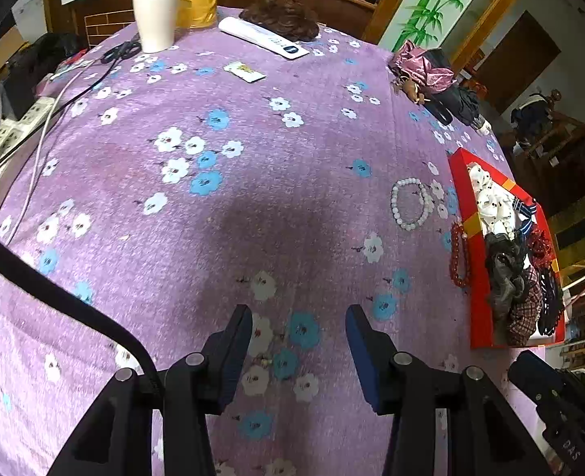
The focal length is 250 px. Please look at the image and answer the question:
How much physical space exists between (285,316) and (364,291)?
0.218ft

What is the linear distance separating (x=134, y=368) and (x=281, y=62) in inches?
15.28

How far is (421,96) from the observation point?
1.108ft

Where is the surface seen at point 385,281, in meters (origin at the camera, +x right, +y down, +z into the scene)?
(0.077, 0.036, 0.195)

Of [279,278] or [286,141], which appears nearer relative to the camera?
[279,278]

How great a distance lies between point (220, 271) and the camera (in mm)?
167

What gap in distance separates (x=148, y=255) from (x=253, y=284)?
80 millimetres

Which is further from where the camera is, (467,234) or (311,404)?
(467,234)

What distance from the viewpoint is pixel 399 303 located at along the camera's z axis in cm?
19.0

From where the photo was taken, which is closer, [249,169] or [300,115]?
[249,169]

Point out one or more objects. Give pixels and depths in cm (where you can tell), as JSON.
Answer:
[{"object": "red bracelet", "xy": [459, 255]}, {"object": "white bracelet", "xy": [410, 203]}, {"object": "red box", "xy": [480, 300], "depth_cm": 19.6}]

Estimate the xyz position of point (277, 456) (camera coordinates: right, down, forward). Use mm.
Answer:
(-12, 148, 121)

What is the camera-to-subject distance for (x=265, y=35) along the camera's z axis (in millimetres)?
302

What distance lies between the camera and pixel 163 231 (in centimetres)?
16.7

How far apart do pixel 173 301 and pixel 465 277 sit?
27.7 cm

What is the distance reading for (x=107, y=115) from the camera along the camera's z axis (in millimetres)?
194

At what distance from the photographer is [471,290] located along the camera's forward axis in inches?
8.41

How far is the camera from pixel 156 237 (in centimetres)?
16.4
